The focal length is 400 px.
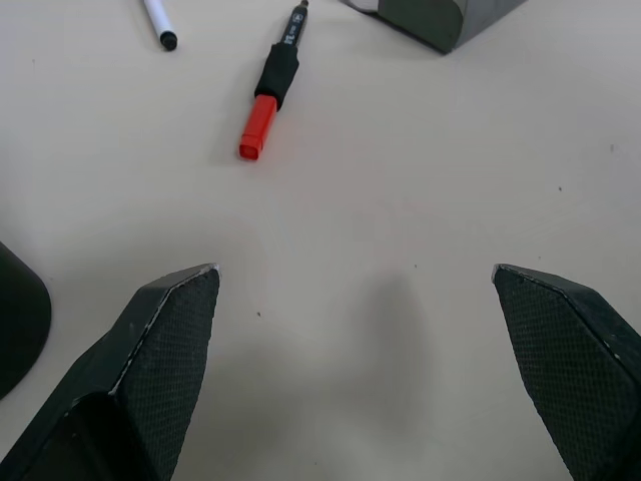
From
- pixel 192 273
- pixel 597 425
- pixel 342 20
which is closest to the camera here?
pixel 597 425

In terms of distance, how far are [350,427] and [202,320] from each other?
0.056 metres

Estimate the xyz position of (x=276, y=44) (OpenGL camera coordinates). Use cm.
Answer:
(-2.3, 10.2, -20.1)

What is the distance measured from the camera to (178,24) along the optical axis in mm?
225

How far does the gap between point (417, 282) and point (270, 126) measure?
96 millimetres

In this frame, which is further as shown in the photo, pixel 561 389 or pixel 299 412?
pixel 299 412

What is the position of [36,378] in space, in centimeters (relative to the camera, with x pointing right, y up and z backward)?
(-9.0, -4.3, -12.3)

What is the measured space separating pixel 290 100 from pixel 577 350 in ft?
0.536

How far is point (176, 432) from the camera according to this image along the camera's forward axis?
72mm

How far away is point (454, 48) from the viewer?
218 mm

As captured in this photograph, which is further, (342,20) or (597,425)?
(342,20)

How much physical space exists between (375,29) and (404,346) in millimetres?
190

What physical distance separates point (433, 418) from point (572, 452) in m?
0.050

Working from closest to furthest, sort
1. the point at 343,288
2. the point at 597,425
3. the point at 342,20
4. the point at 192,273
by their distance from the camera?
the point at 597,425 → the point at 192,273 → the point at 343,288 → the point at 342,20

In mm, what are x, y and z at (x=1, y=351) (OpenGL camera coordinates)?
(-92, -31, -112)

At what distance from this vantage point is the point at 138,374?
60mm

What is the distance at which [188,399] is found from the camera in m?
0.078

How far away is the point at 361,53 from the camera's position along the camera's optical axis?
0.712ft

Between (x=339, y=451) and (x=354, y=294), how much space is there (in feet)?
0.164

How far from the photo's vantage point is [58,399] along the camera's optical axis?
0.182 ft

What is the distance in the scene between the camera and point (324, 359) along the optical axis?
0.124 metres

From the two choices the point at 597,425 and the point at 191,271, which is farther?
the point at 191,271

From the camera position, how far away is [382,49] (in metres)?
0.221
